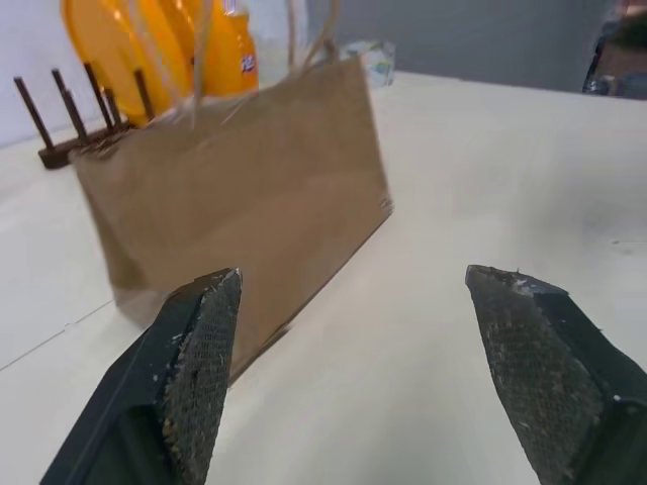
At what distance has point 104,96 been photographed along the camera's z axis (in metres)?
0.480

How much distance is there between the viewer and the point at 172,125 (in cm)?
18.9

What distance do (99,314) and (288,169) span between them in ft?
0.491

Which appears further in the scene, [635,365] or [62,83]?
[62,83]

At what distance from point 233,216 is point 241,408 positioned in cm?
9.7

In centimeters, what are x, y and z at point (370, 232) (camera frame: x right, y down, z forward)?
(3.8, -0.9, 30.7)

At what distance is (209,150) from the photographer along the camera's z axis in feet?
0.667

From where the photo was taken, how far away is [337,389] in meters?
0.197

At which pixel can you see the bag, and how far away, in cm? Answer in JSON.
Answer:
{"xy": [243, 182], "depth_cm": 21.8}

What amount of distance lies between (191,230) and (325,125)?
119 mm

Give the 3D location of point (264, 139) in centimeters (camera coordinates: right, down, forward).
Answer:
(-3.3, -6.0, 22.8)

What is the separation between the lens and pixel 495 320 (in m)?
0.088

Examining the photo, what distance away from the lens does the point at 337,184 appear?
0.276m

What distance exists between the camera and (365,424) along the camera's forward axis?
180 mm

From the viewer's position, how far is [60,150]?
438mm

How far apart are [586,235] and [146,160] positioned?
0.305m

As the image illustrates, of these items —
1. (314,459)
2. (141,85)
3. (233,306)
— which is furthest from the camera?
(141,85)

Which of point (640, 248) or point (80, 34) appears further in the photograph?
point (80, 34)
